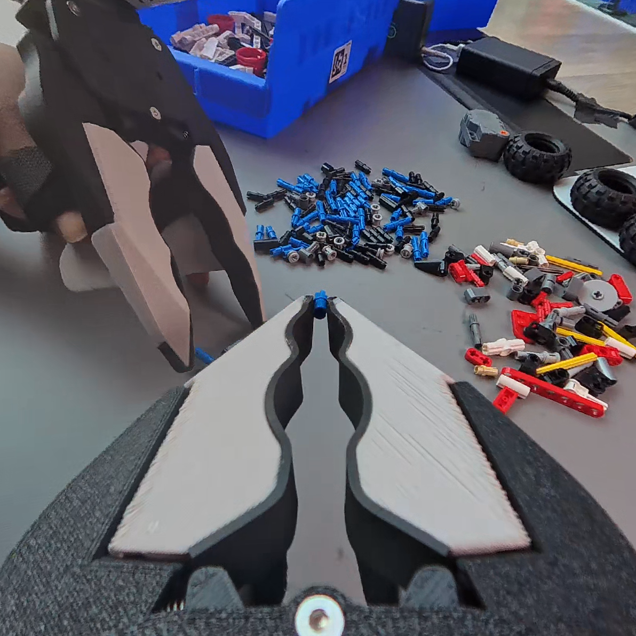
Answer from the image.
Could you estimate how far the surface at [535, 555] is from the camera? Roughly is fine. 6 cm.
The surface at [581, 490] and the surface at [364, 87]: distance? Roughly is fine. 50 cm.
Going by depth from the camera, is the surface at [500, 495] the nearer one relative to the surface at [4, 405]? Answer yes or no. Yes.
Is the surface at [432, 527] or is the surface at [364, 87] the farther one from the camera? The surface at [364, 87].
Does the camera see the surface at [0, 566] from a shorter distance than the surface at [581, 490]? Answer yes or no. No.
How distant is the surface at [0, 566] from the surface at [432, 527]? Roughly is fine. 18 cm.
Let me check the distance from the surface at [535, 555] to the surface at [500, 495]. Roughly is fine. 1 cm.
